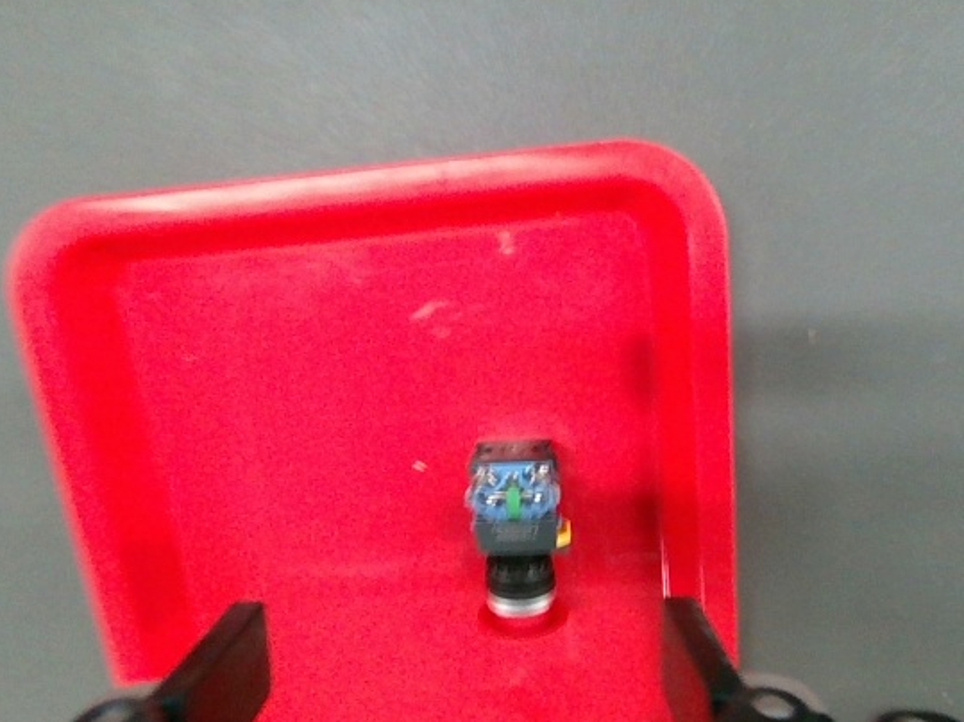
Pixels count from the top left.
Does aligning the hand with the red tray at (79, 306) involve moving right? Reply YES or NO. NO
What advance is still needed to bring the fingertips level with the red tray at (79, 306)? about 11.1 cm
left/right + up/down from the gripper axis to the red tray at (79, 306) left by 15.8 cm / up by 8.3 cm
